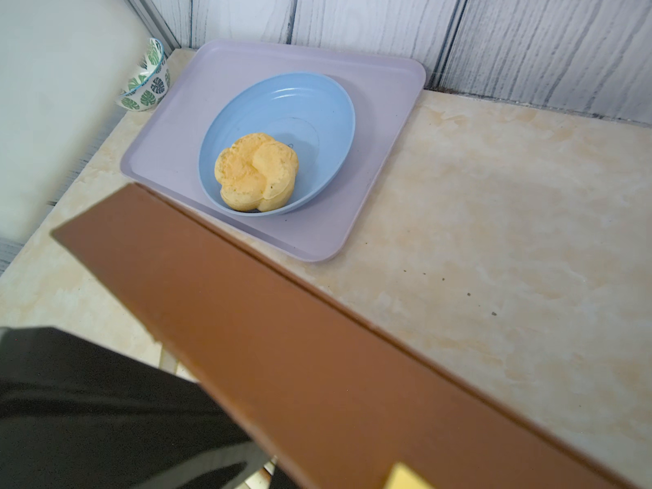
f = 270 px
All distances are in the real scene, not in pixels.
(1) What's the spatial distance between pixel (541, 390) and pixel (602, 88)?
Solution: 10.2 inches
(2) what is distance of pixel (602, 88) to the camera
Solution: 11.0 inches
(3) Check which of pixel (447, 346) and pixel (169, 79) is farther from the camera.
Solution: pixel (169, 79)
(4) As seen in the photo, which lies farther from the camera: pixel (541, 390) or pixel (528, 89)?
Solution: pixel (528, 89)
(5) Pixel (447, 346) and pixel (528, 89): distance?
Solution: 10.4 inches
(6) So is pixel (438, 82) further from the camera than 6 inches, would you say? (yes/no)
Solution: yes
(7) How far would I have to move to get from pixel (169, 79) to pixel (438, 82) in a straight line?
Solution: 16.5 inches
